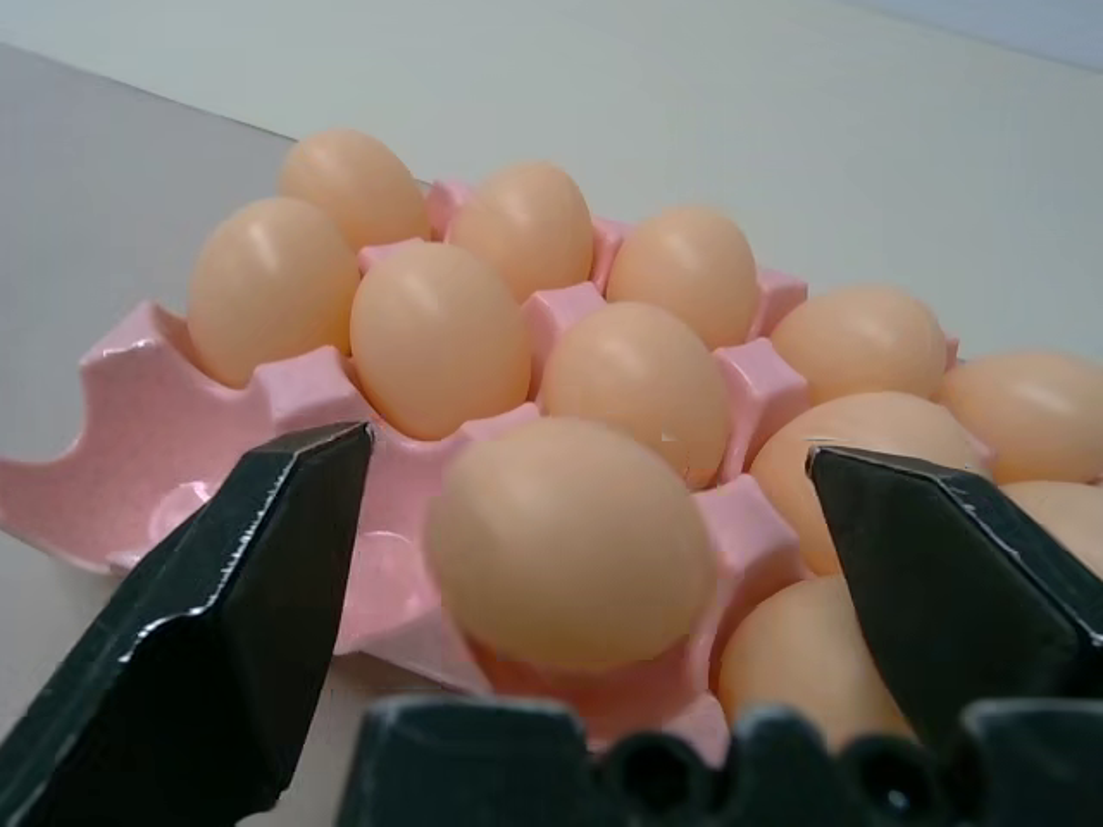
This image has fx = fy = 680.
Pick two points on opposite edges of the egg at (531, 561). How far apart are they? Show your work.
Actual size ≈ 4.6 cm
Edge pixels: (442, 594), (693, 502)
Size in the image = √((693 - 442)² + (594 - 502)²) = 267 px
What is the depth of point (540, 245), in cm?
18.2
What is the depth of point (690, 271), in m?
0.18
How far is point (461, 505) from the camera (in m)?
0.11
